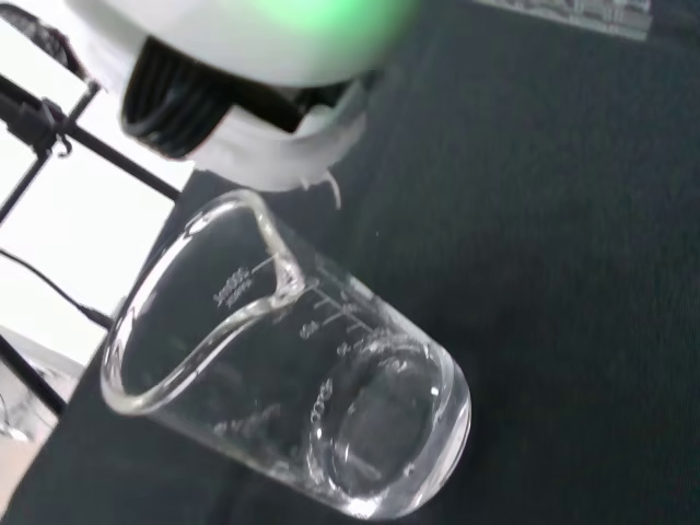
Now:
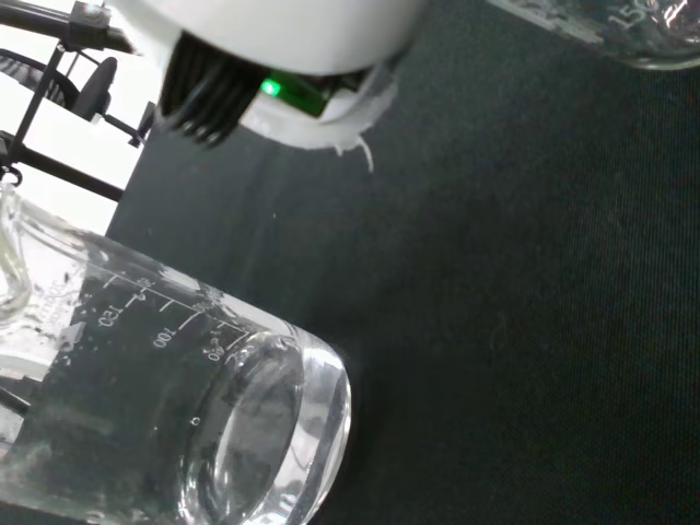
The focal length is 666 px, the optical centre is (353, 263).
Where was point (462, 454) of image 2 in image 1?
[583, 462]
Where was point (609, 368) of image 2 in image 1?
out of view
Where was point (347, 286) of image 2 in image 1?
[460, 308]
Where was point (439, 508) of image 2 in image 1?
[561, 502]
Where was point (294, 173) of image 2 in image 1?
[397, 198]
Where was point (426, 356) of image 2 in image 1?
[546, 379]
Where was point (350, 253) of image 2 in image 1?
[463, 280]
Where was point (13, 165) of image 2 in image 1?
[66, 137]
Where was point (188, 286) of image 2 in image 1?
[361, 293]
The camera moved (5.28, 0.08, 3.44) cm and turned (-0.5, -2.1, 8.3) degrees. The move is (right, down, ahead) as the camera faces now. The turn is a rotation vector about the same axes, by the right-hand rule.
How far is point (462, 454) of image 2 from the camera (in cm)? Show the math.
In image 1: (583, 462)
Lens distortion: small
Without the rotation = (583, 462) rotated by (0.5, 2.1, -8.3) degrees = (636, 421)
Disparity in x = 636 - 462 = 174 px
Pixels from centre = 636 - 353 = 283 px
Depth = (focal length * move right - pixels from centre * move ahead) / disparity = (666 * 5.28 - 283 * 3.44) / 174 = (3516.48 - 973.52) / 174 = 2542.96 / 174 = 14.6 cm
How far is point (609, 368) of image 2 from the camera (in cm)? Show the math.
In image 1: out of view, so can't triangulate
Depth: about 12.9 cm
